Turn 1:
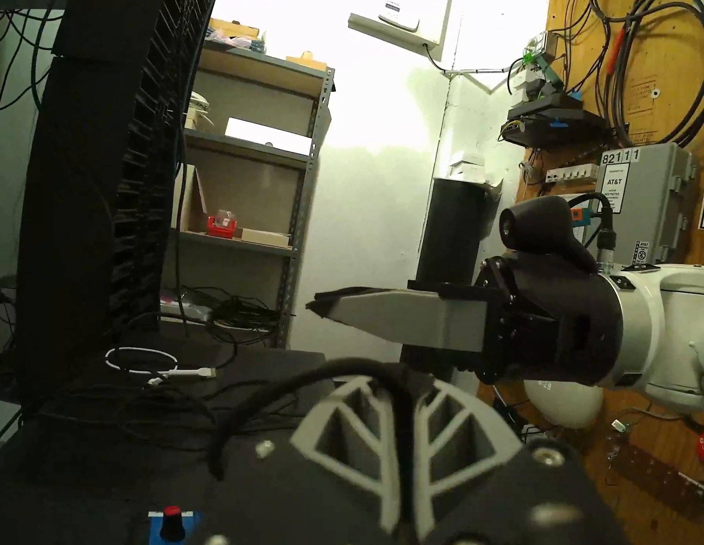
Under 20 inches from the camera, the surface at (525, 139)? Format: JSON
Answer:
{"estimate": false}
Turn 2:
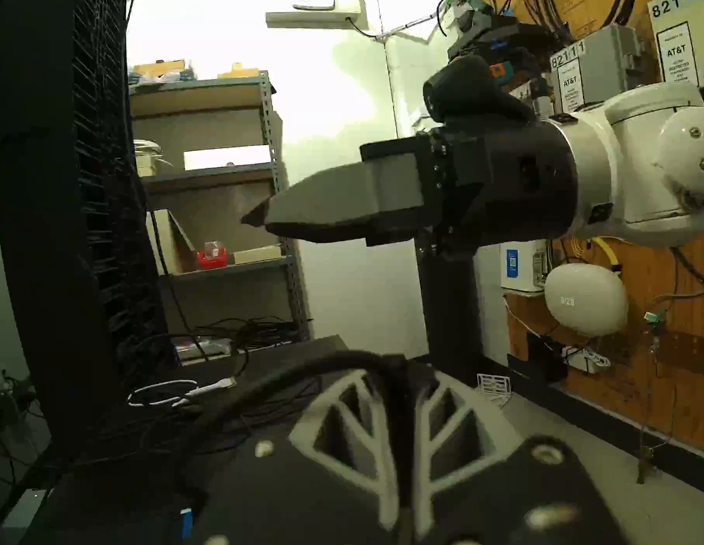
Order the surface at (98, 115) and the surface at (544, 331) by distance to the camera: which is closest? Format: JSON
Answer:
{"estimate": "surface at (98, 115)"}
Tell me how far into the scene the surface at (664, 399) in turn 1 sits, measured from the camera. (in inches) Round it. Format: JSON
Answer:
{"estimate_in": 8}
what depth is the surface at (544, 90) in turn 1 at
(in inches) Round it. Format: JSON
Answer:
{"estimate_in": 51}
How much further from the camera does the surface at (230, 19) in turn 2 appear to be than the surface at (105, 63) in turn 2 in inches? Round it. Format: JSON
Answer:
{"estimate_in": 42}
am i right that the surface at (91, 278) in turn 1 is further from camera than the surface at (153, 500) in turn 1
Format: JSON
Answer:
{"estimate": true}
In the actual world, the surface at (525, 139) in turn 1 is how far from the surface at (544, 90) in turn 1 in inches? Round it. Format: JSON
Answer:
{"estimate_in": 10}
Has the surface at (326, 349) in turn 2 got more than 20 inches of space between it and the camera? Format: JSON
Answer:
{"estimate": true}
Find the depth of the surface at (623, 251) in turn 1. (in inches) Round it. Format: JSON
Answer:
{"estimate_in": 33}
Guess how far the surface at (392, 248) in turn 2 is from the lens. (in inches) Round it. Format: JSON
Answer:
{"estimate_in": 78}
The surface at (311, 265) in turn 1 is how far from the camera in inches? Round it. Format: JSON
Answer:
{"estimate_in": 74}
